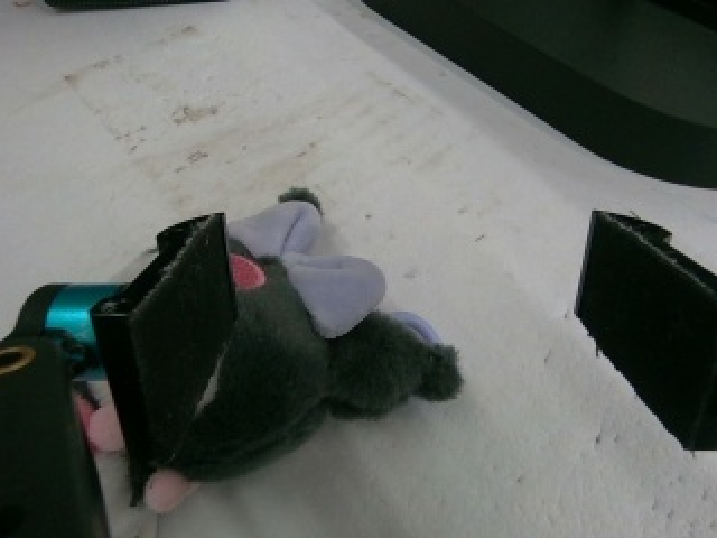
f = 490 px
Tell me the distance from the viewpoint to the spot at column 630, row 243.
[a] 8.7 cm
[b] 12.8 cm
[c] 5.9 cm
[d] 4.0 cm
[a] 8.7 cm

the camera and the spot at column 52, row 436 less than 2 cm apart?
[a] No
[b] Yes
[a] No

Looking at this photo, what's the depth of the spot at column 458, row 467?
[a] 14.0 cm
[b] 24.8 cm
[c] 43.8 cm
[a] 14.0 cm

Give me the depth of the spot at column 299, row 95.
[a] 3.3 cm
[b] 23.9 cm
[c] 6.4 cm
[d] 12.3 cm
[b] 23.9 cm

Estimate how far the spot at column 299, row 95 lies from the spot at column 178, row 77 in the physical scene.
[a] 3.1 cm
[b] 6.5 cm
[b] 6.5 cm

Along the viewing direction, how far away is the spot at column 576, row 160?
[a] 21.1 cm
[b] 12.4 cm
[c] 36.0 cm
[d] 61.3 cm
[a] 21.1 cm

